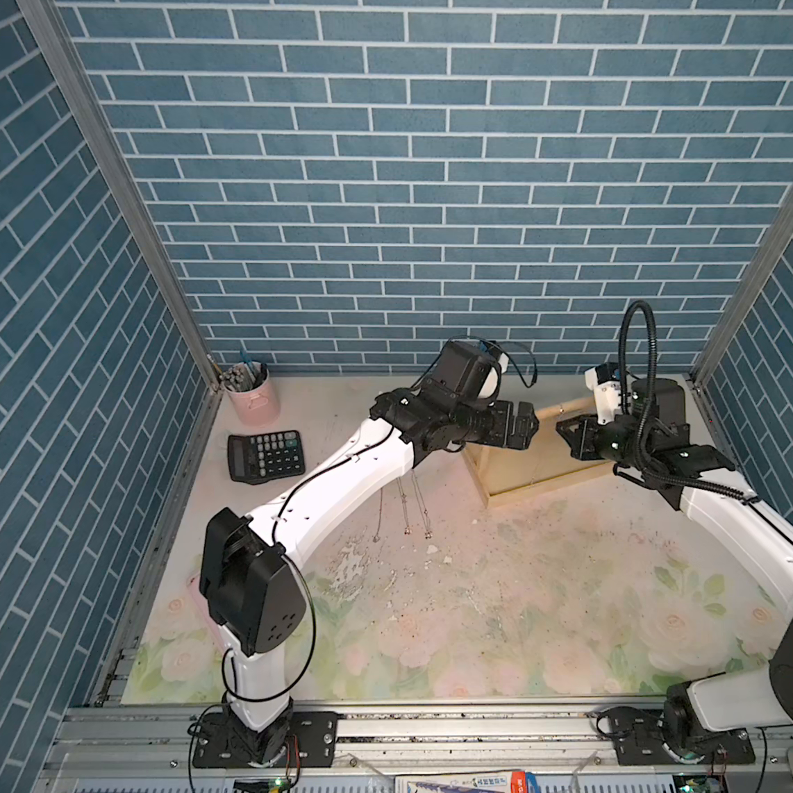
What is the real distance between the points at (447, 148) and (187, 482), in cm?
82.2
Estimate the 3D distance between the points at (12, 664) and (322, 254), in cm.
81.0
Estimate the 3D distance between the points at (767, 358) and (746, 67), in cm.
52.4
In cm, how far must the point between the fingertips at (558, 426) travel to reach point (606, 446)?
12.6
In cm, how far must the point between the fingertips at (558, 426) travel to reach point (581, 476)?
21.3
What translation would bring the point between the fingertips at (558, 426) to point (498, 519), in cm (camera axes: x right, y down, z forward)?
-8.5, 18.2, 14.2
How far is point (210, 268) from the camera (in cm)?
104.1
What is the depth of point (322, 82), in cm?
78.7
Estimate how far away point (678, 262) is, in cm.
103.6
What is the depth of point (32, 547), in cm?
71.0
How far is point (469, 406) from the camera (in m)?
0.68
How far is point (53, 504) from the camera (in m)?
0.75
